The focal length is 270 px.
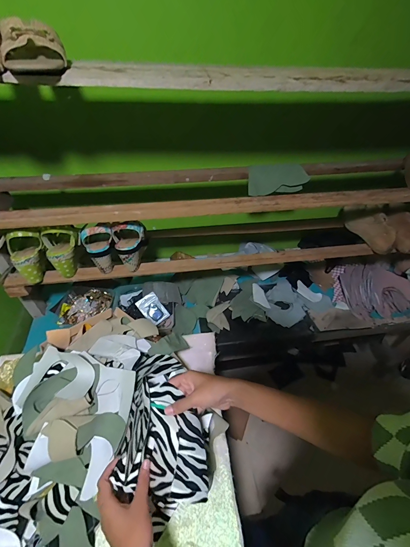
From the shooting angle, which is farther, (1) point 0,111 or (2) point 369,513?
(1) point 0,111

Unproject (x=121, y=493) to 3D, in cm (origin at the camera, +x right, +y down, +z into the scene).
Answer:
(-12.2, 32.4, 40.1)

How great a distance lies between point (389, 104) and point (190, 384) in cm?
97.1

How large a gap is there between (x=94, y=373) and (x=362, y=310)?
92.9 cm

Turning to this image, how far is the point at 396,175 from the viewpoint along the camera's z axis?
1066mm

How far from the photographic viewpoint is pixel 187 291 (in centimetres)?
103.2

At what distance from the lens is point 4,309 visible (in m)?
0.827

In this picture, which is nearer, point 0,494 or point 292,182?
point 0,494

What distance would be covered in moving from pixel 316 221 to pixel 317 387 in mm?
992

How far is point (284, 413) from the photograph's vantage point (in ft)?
1.350

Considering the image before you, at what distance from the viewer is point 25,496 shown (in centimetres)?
49.0

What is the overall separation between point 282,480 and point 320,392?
0.516 metres

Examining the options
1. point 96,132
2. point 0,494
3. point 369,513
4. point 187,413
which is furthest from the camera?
point 96,132

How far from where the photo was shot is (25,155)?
0.858 metres

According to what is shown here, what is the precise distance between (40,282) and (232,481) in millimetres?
665

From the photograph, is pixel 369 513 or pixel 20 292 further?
pixel 20 292

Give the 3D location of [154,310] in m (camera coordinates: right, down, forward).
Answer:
(-0.166, 0.121, 0.891)

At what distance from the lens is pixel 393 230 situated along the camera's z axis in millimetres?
798

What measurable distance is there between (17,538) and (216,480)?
35.9 centimetres

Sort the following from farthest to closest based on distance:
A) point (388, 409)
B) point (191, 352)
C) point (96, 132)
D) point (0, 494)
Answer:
point (388, 409)
point (96, 132)
point (191, 352)
point (0, 494)

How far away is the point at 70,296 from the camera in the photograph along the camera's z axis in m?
0.950

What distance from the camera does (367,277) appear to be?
3.493 ft

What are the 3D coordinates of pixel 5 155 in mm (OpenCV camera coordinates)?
(-620, -366, 845)
